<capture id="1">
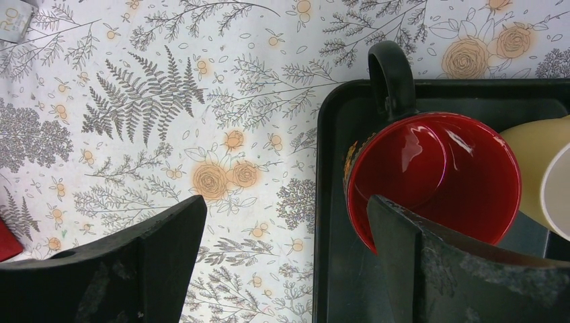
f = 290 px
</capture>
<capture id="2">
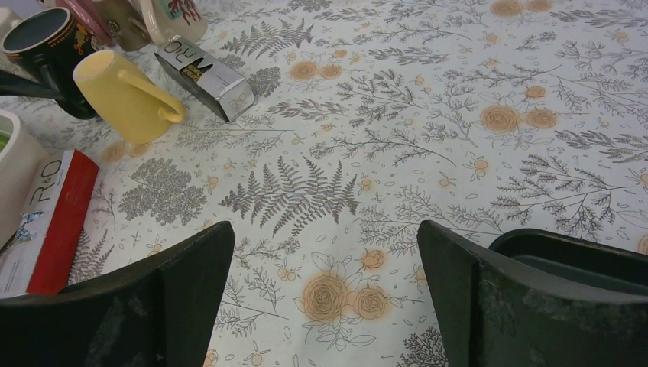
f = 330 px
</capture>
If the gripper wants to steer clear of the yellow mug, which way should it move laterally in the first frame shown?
left

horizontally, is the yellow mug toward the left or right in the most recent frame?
left

